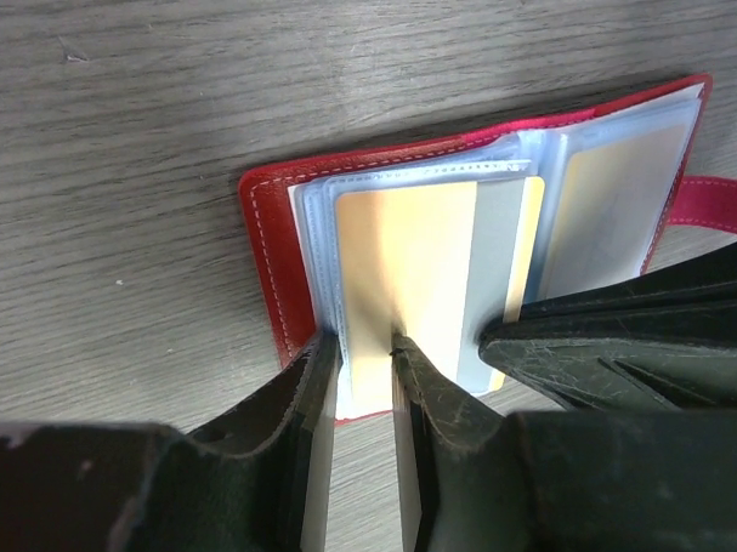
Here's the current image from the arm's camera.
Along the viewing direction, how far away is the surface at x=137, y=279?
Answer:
The surface at x=137, y=279 sits about 11.8 centimetres away.
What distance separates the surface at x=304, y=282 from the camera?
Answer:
Depth: 13.2 centimetres.
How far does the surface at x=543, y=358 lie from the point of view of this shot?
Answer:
Roughly 14.2 centimetres.
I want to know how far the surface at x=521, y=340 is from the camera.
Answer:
Depth: 14.1 centimetres.
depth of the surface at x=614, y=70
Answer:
14.3 centimetres.
